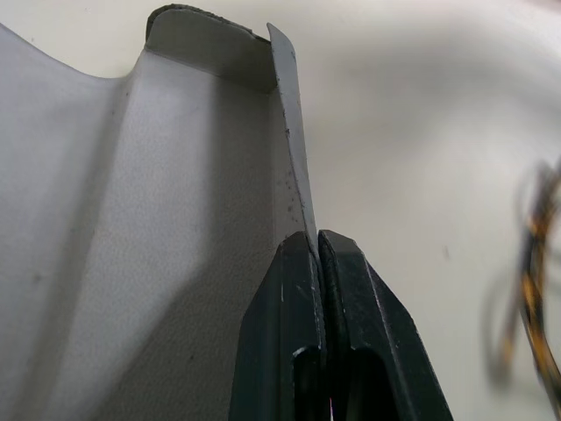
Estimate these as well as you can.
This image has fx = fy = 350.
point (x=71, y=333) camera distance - 8.1 centimetres
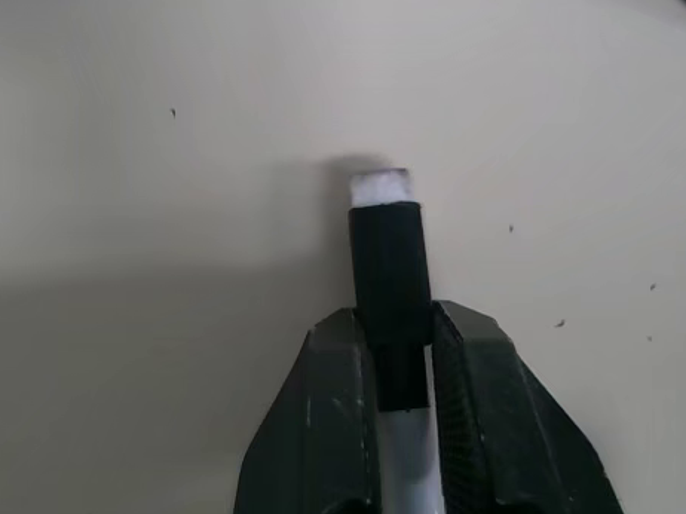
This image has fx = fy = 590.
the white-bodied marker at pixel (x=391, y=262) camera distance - 9.8 centimetres
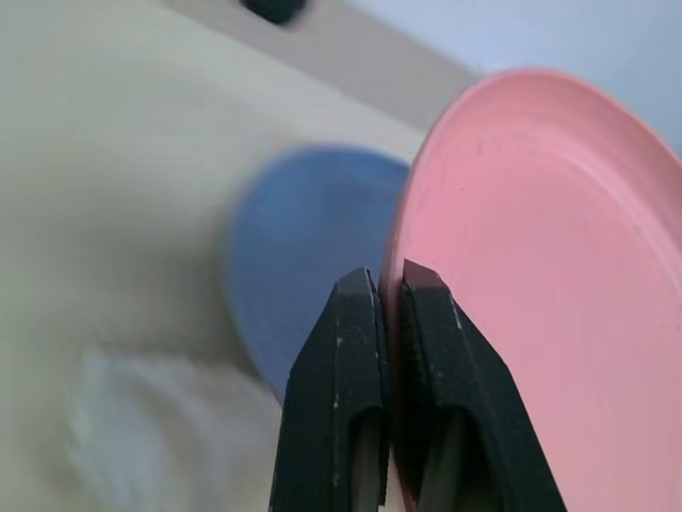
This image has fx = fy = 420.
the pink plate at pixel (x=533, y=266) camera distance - 14.6 centimetres
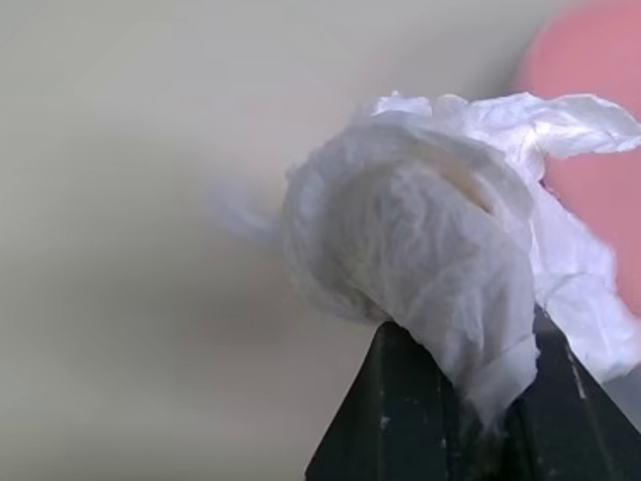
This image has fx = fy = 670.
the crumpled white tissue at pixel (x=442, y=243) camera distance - 7.4 centimetres
